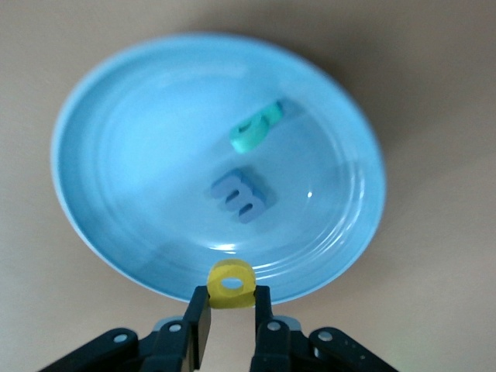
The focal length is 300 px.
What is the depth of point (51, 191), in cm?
21.1
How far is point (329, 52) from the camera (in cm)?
15.3
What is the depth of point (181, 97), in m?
0.16
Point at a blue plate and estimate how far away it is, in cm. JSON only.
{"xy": [100, 101], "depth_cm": 16.1}
